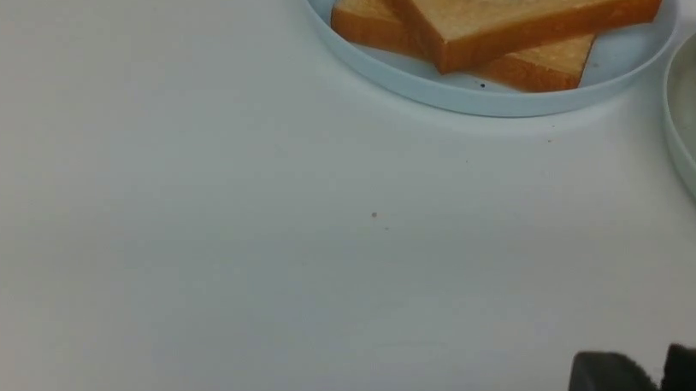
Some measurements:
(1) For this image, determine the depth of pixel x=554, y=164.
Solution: Looks like 32 cm.
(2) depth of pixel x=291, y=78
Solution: The camera is 35 cm from pixel x=291, y=78.
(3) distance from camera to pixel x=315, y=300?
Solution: Depth: 26 cm.
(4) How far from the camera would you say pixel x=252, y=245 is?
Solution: It's roughly 28 cm from the lens.
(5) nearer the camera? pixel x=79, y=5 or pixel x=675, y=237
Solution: Pretty sure it's pixel x=675, y=237.
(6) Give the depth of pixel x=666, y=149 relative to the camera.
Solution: Close to 33 cm.
